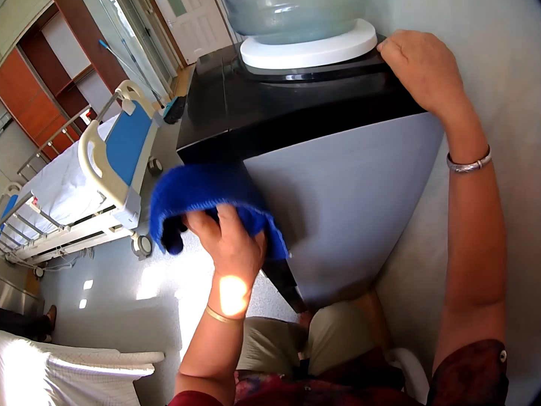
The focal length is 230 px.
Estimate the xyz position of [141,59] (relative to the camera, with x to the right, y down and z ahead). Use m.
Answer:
(-1.623, -1.873, 2.198)

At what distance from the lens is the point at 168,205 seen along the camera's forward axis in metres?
0.169

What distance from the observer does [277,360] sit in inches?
18.99

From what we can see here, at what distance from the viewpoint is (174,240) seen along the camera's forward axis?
0.796 feet

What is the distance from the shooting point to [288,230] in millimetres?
316

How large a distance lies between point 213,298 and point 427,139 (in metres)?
0.334

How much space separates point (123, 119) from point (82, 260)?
1.313 meters

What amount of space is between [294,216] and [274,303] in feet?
2.911

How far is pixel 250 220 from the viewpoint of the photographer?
0.232m

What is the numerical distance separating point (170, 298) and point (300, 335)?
769 mm

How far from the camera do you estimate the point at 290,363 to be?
0.506m

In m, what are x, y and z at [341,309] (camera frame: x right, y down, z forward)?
(0.197, 0.284, 0.553)

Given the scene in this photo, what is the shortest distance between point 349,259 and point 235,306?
30.0 centimetres

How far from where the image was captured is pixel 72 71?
1.725 meters

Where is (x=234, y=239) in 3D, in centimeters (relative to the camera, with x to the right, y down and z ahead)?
(-3.6, 3.6, 22.6)

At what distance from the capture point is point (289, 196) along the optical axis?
0.847 ft

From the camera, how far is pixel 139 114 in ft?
4.046
